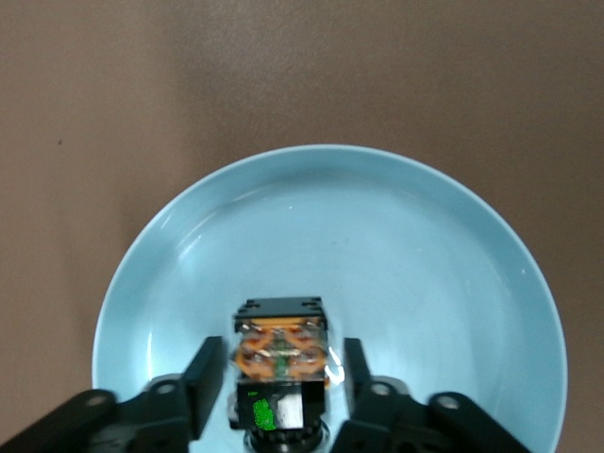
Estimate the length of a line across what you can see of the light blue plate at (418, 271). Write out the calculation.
Actual size ~ 16.9 cm
Edges: (123, 258), (556, 313)
Size in pixels = sqrt((556 - 123)**2 + (313 - 258)**2) = 436 px
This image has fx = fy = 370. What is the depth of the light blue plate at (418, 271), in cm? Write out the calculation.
Depth = focal length * actual size / size in pixels = 370 * 16.9 / 436 = 14.3 cm
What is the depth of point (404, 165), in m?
0.141
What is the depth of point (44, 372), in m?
0.168
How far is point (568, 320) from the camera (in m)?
0.160
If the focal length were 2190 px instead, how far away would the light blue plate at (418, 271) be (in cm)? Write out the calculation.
Depth = focal length * actual size / size in pixels = 2190 * 16.9 / 436 = 84.9 cm
